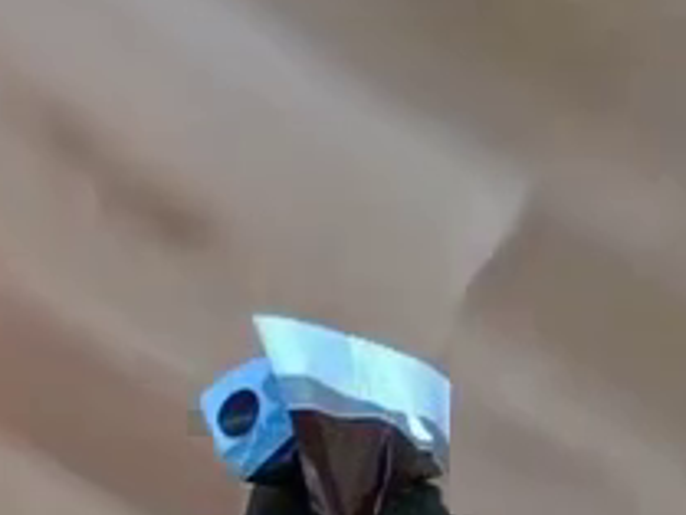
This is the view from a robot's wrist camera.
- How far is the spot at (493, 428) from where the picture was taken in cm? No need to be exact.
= 26
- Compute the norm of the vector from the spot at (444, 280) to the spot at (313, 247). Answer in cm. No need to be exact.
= 3
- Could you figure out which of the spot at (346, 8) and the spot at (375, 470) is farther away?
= spot at (346, 8)
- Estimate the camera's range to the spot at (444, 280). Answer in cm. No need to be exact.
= 25
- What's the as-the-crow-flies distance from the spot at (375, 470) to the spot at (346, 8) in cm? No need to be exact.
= 16
